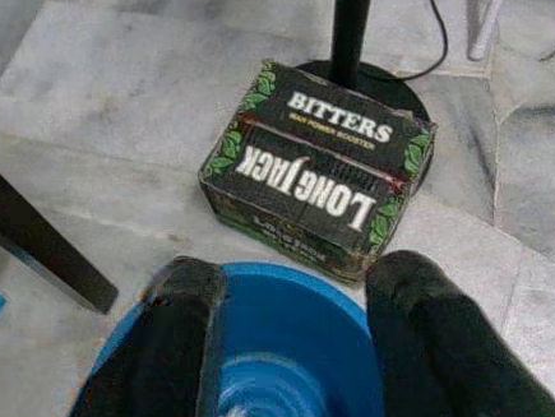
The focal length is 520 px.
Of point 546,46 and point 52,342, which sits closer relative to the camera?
point 52,342

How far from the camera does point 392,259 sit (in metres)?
0.10

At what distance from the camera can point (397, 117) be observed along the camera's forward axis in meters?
0.62

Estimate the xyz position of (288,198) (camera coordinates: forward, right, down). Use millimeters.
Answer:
(593, 13, -10)

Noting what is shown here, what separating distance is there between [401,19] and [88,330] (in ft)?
2.27

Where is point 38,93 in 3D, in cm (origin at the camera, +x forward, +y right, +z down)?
(83.1, -38.7, -18.5)

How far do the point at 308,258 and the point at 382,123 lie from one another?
0.19 metres

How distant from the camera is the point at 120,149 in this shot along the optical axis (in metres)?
0.79

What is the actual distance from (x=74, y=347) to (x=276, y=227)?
312mm

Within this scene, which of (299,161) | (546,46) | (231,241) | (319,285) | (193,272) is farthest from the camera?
(546,46)

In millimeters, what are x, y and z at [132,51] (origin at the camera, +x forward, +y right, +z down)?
(861, -242, -259)

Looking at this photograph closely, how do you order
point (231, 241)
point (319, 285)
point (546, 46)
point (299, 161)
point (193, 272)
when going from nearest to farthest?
point (193, 272) → point (319, 285) → point (299, 161) → point (231, 241) → point (546, 46)

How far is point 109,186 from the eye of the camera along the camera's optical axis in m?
0.76

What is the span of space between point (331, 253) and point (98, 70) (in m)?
0.51

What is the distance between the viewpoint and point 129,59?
0.85m

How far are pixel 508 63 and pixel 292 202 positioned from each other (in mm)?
487

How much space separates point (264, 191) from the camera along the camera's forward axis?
598 millimetres

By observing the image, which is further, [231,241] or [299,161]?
[231,241]

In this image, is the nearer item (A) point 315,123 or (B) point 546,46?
(A) point 315,123

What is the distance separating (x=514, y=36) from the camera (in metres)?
0.87

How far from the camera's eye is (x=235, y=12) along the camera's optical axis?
2.927 feet

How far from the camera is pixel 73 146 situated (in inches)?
31.12

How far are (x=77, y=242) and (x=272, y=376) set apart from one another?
0.34m
